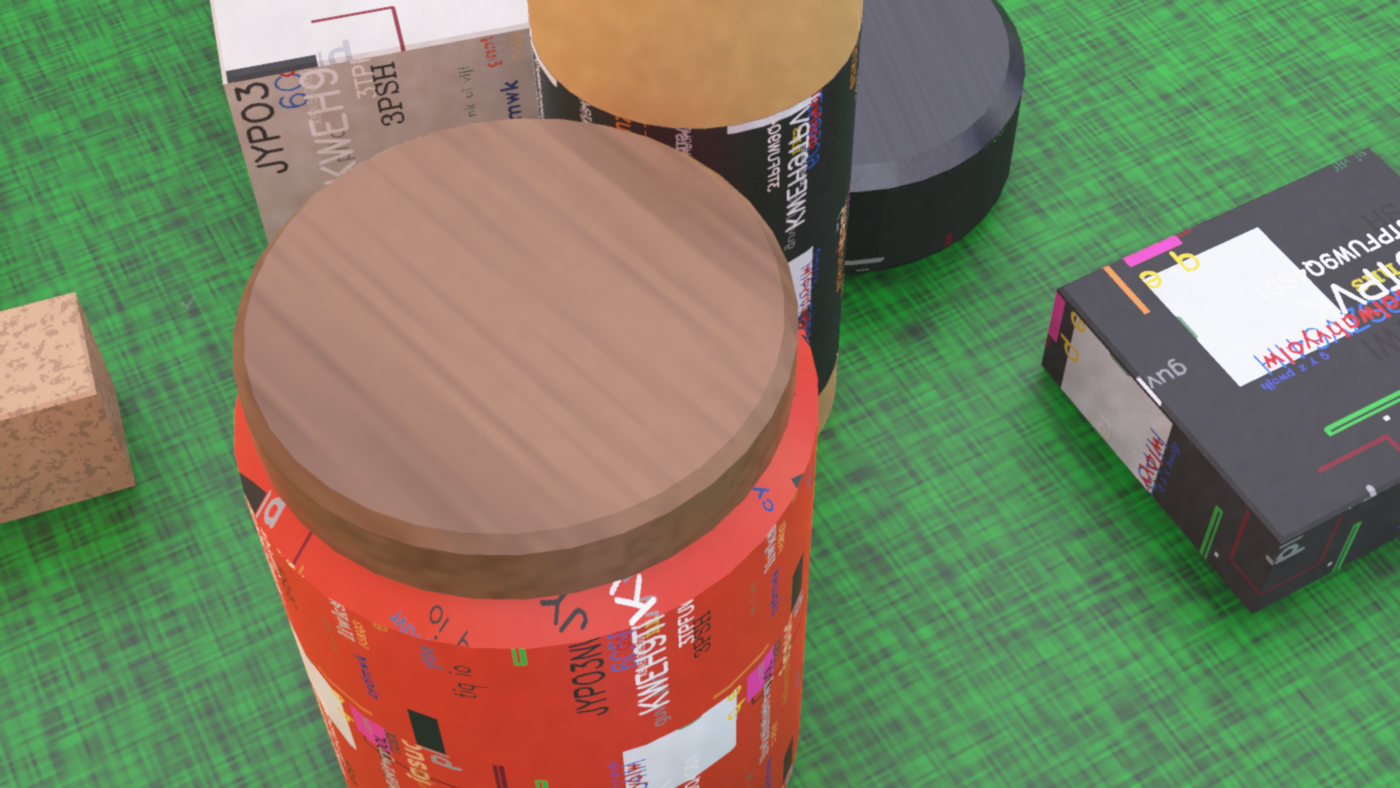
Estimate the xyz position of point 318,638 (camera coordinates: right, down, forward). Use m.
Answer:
(-0.056, 0.036, 0.284)

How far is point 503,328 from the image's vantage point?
0.884 ft

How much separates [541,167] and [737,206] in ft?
0.10

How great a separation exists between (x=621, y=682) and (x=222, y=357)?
189 millimetres

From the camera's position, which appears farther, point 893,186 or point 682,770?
point 893,186

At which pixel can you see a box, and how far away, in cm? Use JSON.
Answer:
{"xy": [1255, 375], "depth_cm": 38.8}

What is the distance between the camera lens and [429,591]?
10.18 inches

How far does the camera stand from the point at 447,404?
0.858ft

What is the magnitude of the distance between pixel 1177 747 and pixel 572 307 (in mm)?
166

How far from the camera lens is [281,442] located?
25.8 centimetres

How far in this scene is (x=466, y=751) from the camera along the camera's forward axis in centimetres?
28.8

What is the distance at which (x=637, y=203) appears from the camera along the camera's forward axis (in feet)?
0.93

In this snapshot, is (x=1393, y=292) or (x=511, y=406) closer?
(x=511, y=406)

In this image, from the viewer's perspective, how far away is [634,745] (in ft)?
0.95

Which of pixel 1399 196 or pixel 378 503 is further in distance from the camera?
pixel 1399 196

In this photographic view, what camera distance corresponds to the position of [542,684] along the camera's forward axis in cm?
26.9

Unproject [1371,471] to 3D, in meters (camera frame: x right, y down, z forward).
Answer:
(0.130, 0.015, 0.373)

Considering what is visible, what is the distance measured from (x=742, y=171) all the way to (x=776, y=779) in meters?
0.11
